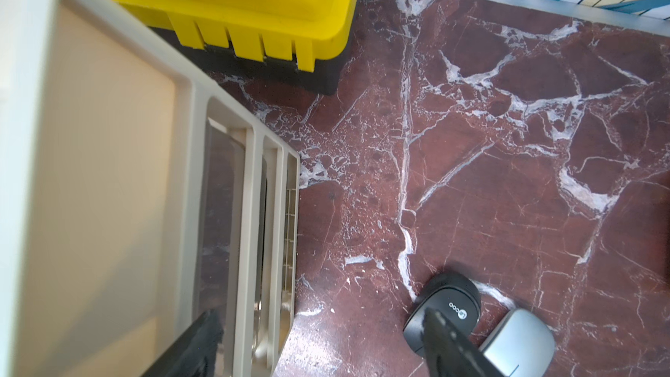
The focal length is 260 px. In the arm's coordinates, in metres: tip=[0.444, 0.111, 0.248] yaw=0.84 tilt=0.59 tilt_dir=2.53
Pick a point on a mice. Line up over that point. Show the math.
Mice: pixel (517, 347)
Where the gripper would land: (334, 242)
Gap right in the image ≈ 0.199 m
Gap up in the image ≈ -0.098 m
Image right, in the arm's axes = (cos(yaw), sin(yaw)) = (cos(0.84), sin(0.84)) = (0.667, 0.745)
Image up, in the arm's axes = (-sin(yaw), cos(yaw)) = (-0.745, 0.667)
Move = gap right · image right + gap up · image up = 0.199 · (0.667, 0.745) + (-0.098) · (-0.745, 0.667) = (0.206, 0.083) m
Target = tip + move = (0.444, 0.111) + (0.206, 0.083) = (0.650, 0.194) m
Length of the move = √(0.206² + 0.083²) = 0.222 m
Lined up already (within 0.02 m)? 0.222 ≥ 0.02, so no
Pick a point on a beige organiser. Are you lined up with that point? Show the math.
Beige organiser: pixel (91, 114)
Where the gripper would land: (334, 242)
Gap right in the image ≈ -0.059 m
Gap up in the image ≈ 0.061 m
Image right, in the arm's axes = (cos(yaw), sin(yaw)) = (cos(0.84), sin(0.84)) = (0.667, 0.745)
Image up, in the arm's axes = (-sin(yaw), cos(yaw)) = (-0.745, 0.667)
Move = gap right · image right + gap up · image up = -0.059 · (0.667, 0.745) + 0.061 · (-0.745, 0.667) = (-0.085, -0.003) m
Target = tip + move = (0.444, 0.111) + (-0.085, -0.003) = (0.359, 0.108) m
Length of the move = √((-0.085)² + (-0.003)²) = 0.085 m
Lined up (within 0.02 m)? 0.085 ≥ 0.02, so no
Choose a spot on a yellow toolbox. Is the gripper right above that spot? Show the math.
Yellow toolbox: pixel (268, 4)
Where the gripper would land: (334, 242)
Gap right in the image ≈ -0.042 m
Gap up in the image ≈ 0.169 m
Image right, in the arm's axes = (cos(yaw), sin(yaw)) = (cos(0.84), sin(0.84)) = (0.667, 0.745)
Image up, in the arm's axes = (-sin(yaw), cos(yaw)) = (-0.745, 0.667)
Move = gap right · image right + gap up · image up = -0.042 · (0.667, 0.745) + 0.169 · (-0.745, 0.667) = (-0.154, 0.081) m
Target = tip + move = (0.444, 0.111) + (-0.154, 0.081) = (0.290, 0.192) m
Length of the move = √((-0.154)² + 0.081²) = 0.174 m
Lined up (within 0.02 m)? 0.174 ≥ 0.02, so no
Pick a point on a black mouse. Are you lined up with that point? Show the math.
Black mouse: pixel (449, 294)
Where the gripper would land: (334, 242)
Gap right in the image ≈ 0.127 m
Gap up in the image ≈ -0.047 m
Image right, in the arm's axes = (cos(yaw), sin(yaw)) = (cos(0.84), sin(0.84)) = (0.667, 0.745)
Image up, in the arm's axes = (-sin(yaw), cos(yaw)) = (-0.745, 0.667)
Move = gap right · image right + gap up · image up = 0.127 · (0.667, 0.745) + (-0.047) · (-0.745, 0.667) = (0.120, 0.063) m
Target = tip + move = (0.444, 0.111) + (0.120, 0.063) = (0.564, 0.174) m
Length of the move = √(0.120² + 0.063²) = 0.136 m
Lined up (within 0.02 m)? 0.136 ≥ 0.02, so no
